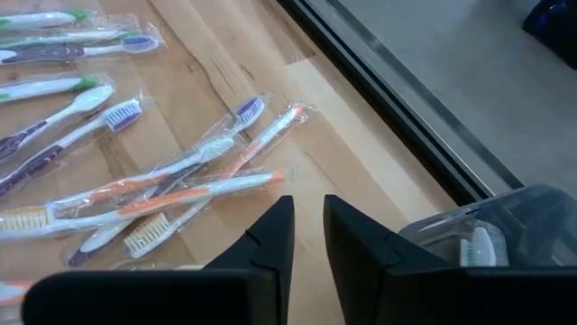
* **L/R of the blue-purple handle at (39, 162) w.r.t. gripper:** left
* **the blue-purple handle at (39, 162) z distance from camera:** 21.2 centimeters
